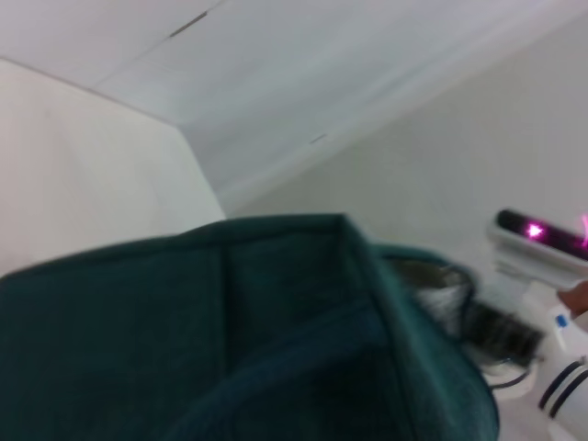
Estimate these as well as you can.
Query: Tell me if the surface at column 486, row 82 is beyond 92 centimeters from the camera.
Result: Yes
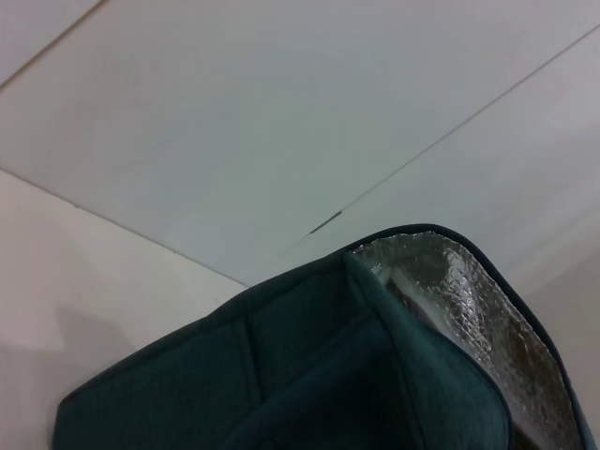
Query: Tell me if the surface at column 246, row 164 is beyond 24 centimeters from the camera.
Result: Yes
